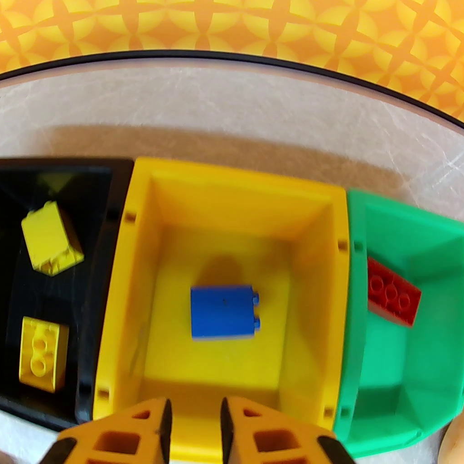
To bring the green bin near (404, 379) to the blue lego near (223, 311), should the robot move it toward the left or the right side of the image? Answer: left
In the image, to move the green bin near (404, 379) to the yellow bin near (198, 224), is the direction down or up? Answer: up
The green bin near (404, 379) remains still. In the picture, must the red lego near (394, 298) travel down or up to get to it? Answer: down
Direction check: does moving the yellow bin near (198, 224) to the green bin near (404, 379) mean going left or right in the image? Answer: right
